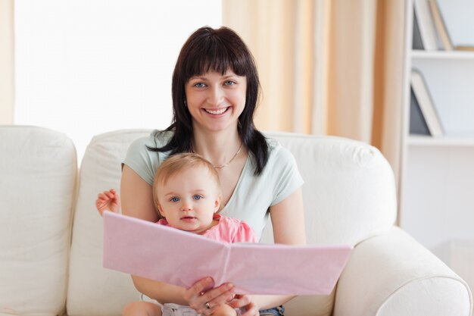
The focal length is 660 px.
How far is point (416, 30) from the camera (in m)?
3.000
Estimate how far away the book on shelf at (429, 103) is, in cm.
291.6
